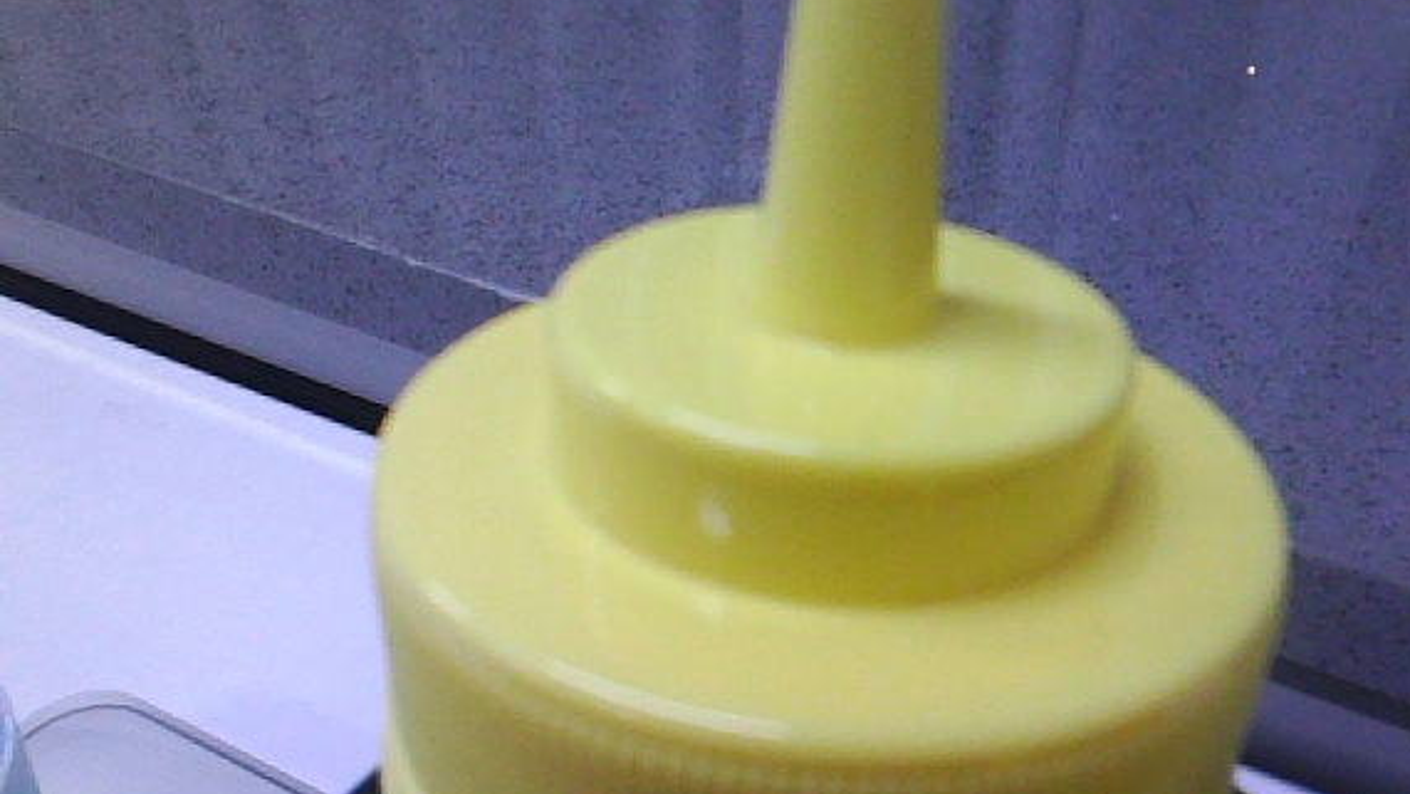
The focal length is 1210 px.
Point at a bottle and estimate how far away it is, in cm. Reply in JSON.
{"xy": [832, 594], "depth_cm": 6.9}
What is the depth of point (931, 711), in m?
0.06
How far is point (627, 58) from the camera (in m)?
0.56
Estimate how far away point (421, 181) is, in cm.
46.2
